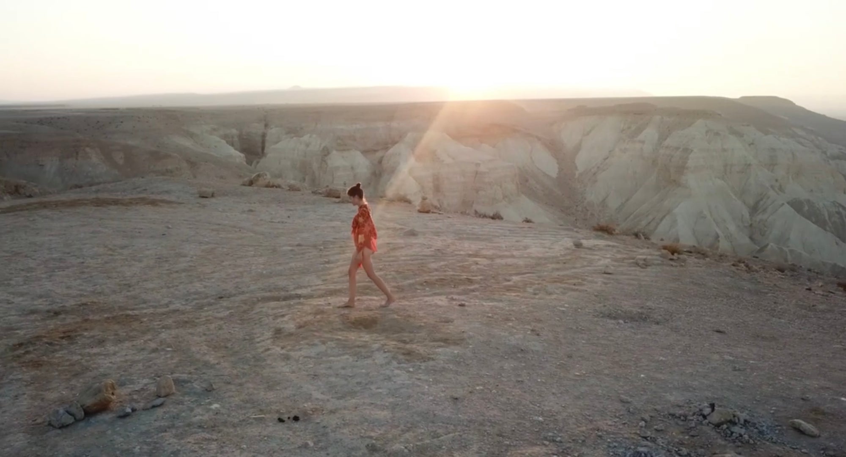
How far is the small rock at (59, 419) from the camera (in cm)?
438.7
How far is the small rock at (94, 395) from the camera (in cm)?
455.1
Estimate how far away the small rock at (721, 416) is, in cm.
445.3
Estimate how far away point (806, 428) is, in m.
4.355
